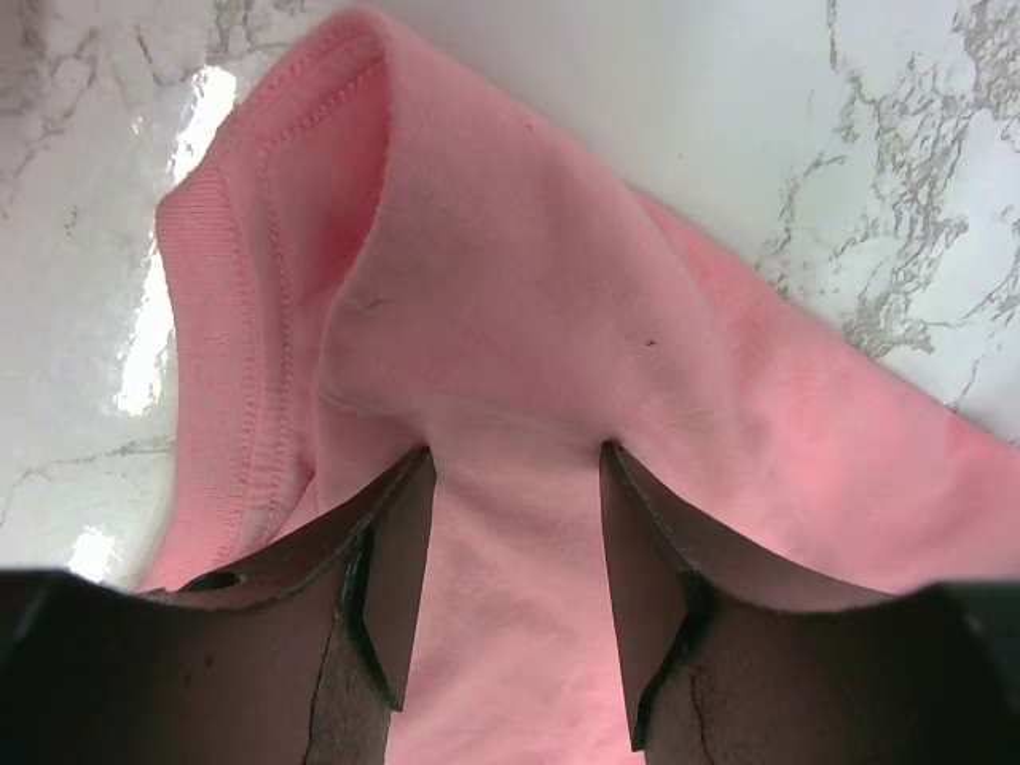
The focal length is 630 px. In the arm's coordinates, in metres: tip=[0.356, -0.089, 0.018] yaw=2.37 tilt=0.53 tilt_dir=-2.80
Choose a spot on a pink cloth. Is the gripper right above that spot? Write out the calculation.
Pink cloth: pixel (405, 266)
Going straight down, the gripper lands at: (511, 461)
Error right in the image ≈ -0.022 m
Error up in the image ≈ 0.050 m
Image right, in the arm's axes = (cos(yaw), sin(yaw)) = (cos(2.37), sin(2.37)) = (-0.717, 0.697)
Image up, in the arm's axes = (-sin(yaw), cos(yaw)) = (-0.697, -0.717)
Move = error right × image right + error up × image up = -0.022 × (-0.717, 0.697) + 0.050 × (-0.697, -0.717) = (-0.019, -0.051) m
Target = tip + move = (0.356, -0.089) + (-0.019, -0.051) = (0.337, -0.140) m
Distance to move = √((-0.019)² + (-0.051)²) = 0.054 m
Lined up (within 0.02 m)? 0.054 ≥ 0.02, so no
